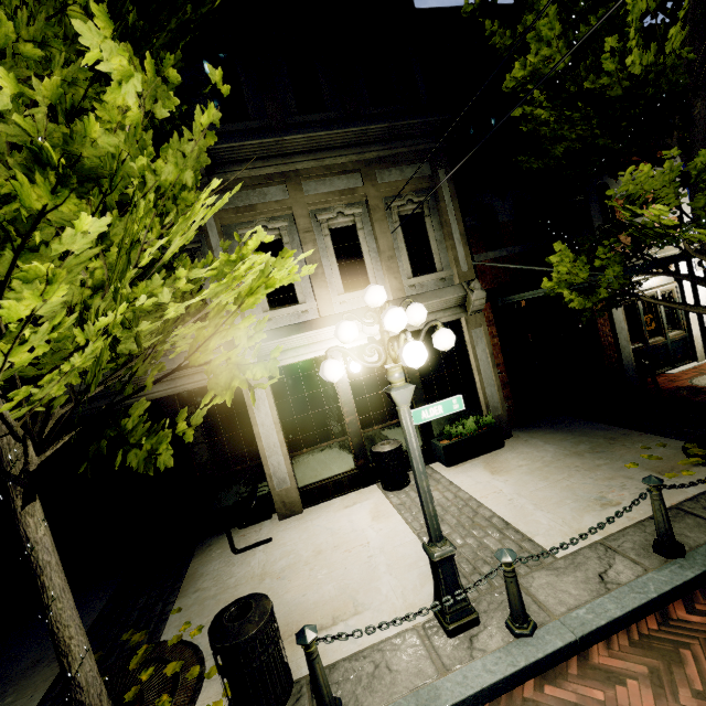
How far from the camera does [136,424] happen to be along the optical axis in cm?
260

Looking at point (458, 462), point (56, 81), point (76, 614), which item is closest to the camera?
point (56, 81)

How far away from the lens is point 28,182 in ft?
6.07

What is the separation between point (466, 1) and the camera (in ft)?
16.4

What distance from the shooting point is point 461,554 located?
4.79m

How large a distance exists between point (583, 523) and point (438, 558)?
8.29ft

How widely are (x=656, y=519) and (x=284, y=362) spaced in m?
5.92

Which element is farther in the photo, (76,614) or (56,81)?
(76,614)

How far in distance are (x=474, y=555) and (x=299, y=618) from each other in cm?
239

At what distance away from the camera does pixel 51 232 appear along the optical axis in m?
2.21

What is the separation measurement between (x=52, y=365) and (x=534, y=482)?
672cm

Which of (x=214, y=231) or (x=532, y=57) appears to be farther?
(x=214, y=231)

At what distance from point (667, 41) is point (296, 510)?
840 cm

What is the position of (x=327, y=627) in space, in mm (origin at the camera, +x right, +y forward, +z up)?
(-306, 4160, -3231)

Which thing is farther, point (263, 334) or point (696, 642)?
point (696, 642)

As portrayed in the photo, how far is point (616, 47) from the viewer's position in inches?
160

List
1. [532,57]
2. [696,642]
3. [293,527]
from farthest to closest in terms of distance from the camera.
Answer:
1. [293,527]
2. [532,57]
3. [696,642]

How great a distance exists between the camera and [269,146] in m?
6.84

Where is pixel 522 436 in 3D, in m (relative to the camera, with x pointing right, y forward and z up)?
(3.90, 8.12, -1.92)

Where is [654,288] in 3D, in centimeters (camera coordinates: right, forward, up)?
(844, 988, 181)

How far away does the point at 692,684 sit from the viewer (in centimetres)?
285

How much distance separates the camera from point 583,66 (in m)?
4.61

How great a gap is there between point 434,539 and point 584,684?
159 centimetres
